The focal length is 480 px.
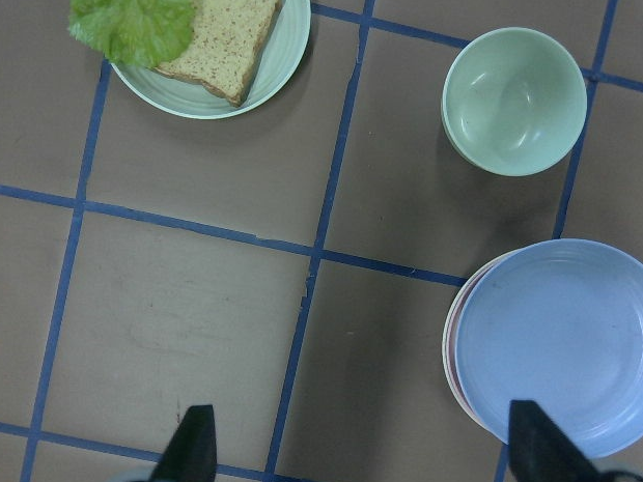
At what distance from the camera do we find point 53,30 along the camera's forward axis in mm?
469

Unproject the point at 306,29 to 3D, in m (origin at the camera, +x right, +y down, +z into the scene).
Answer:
(-0.014, -0.202, 0.457)

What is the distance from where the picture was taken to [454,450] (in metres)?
0.506

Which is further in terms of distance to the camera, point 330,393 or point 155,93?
point 330,393

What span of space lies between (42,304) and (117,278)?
0.260 feet

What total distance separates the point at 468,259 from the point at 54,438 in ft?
1.509

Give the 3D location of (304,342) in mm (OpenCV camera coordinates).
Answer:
(-18, 104, 492)

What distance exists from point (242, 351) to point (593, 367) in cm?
36.6

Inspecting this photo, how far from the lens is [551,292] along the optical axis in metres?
0.495

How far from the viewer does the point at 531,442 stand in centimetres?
13.0

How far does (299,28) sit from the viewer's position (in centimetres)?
46.3

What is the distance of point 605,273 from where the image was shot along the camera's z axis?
1.541 feet

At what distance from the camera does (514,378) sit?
1.636ft

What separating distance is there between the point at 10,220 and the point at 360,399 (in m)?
0.395

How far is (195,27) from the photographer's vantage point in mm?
449

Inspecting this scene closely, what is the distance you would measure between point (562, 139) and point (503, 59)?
9.6 centimetres

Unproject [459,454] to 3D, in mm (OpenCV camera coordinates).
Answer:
(146, 226, 507)

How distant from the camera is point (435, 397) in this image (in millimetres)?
502

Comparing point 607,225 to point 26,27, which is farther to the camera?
point 607,225

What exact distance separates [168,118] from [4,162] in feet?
0.546
